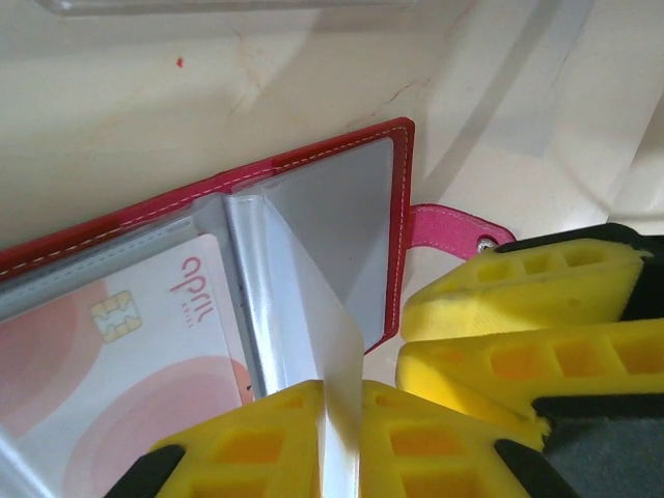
Q: Let me check the distance from the open red card holder at (312, 156) to the pink-white card at (115, 354). (Unit: centimetres) Leave out the unit.
A: 7.4
Q: Relative to the camera, is the pink-white card at (115, 354) farther off than the open red card holder at (312, 156)? Answer yes or no.
A: no
Q: How far away does the surface at (496, 350) sit from the point where this was shot? (Unit: centimetres) Leave out the unit.
A: 9.2
Q: For the surface at (35, 73) and the surface at (509, 98), whose distance to the camera is larger?
A: surface at (509, 98)
